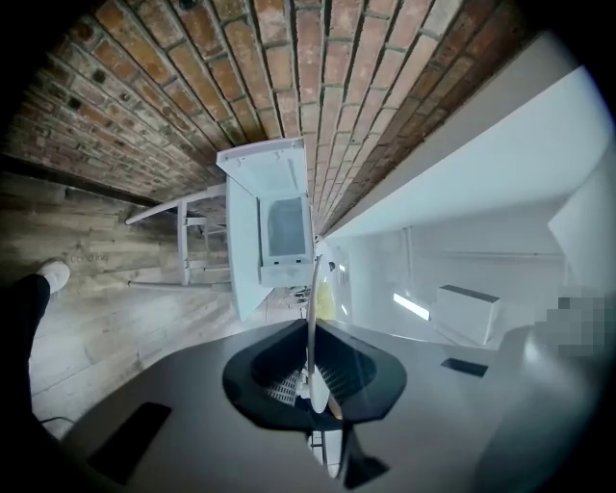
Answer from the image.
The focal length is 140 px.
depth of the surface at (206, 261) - 52 cm
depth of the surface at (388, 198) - 74 cm
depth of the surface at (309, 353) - 10 cm
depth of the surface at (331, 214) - 168 cm
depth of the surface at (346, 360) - 7 cm
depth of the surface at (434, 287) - 194 cm
